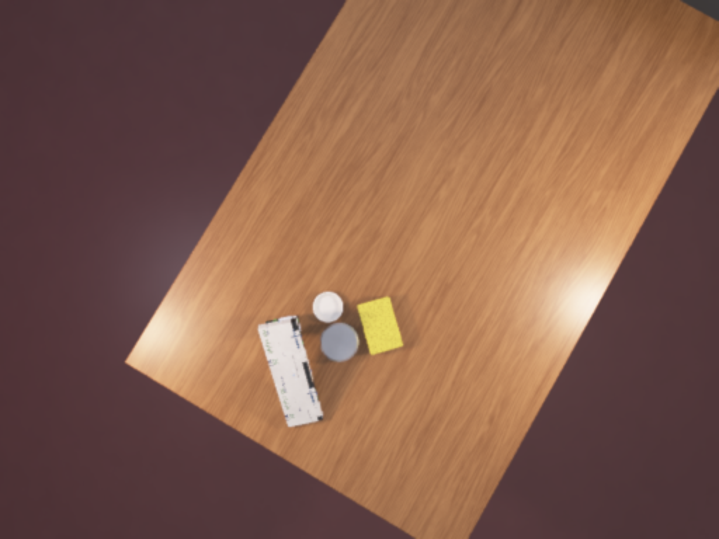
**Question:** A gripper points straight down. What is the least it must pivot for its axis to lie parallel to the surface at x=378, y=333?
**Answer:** Approx. 90°.

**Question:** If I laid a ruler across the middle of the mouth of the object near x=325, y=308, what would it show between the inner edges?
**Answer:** Approx. 62 mm.

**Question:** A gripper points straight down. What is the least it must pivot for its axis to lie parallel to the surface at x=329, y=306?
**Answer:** Approx. 89°.

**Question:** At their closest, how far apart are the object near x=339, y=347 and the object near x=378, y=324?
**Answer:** Approx. 17 mm.

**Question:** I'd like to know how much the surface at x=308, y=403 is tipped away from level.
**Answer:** Approx. 29°.

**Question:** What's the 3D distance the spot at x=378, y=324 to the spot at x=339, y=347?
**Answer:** Approx. 99 mm.

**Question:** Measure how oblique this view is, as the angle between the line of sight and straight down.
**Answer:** Approx. 4°.

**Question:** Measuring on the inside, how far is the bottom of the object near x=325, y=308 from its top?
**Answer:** Approx. 10 mm.

